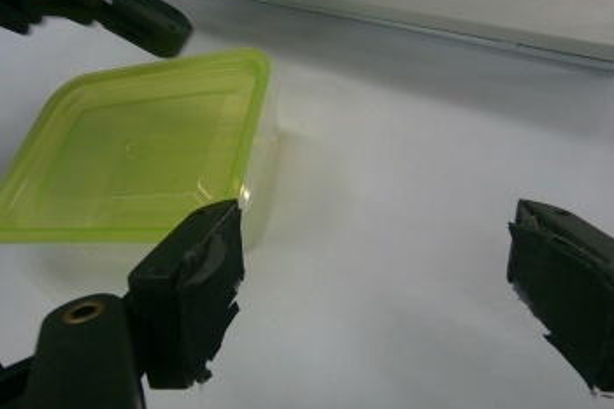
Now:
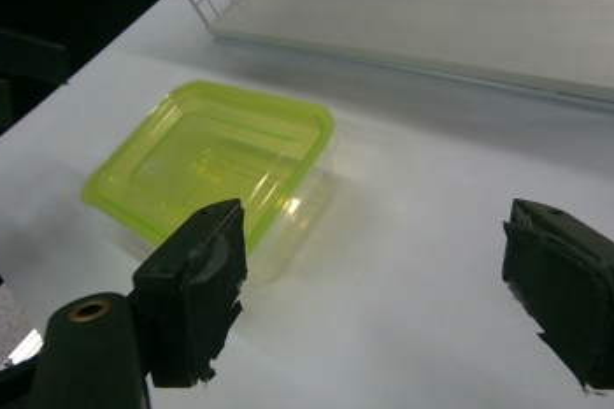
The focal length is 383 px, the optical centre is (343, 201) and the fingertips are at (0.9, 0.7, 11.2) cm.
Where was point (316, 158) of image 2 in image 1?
[259, 115]
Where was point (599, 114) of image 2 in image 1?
[558, 68]
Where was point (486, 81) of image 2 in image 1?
[444, 32]
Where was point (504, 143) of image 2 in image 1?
[462, 99]
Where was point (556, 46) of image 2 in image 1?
out of view
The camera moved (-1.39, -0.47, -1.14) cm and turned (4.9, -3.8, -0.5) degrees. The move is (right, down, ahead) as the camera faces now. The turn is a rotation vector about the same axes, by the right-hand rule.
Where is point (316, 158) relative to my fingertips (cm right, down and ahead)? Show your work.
Match in image 1: (259, 115)
Lens distortion: small
Without the rotation = (259, 115) rotated by (-4.9, 3.8, 0.5) degrees = (287, 149)
Shift in x = 287 - 316 = -29 px
Pixels from centre = 287 - 343 = -56 px
Depth = (focal length * move right - pixels from centre * move ahead) / shift = (383 * (-1.39) - (-56) * (-1.14)) / (-29) = (-532.37 - 63.84) / (-29) = -596.21 / (-29) = 20.6 cm
Right of the camera = (x - centre x) * depth / focal length = (316 - 343) * 20.6 / 383 = -1.5 cm
Down from the camera = (y - centre y) * depth / focal length = (158 - 201) * 20.6 / 383 = -2.3 cm
From the fingertips = (right, down, depth) - fingertips = (-1.5, -2.3, 20.6) - (0.9, 0.7, 11.2) = (-2.4, -3.0, 9.4) cm
Would the fingertips close on that exact spot? no
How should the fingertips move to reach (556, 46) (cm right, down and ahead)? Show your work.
Match in image 1: out of view, so can't triangulate
Depth by eye: about 23.1 cm
Right of the camera: about 13.0 cm
Down from the camera: about -9.4 cm
From the fingertips = (right, down, depth) - fingertips = (13.0, -9.4, 23.1) - (0.9, 0.7, 11.2) = (12.1, -10.1, 11.9) cm
Would the fingertips close on that exact spot? no
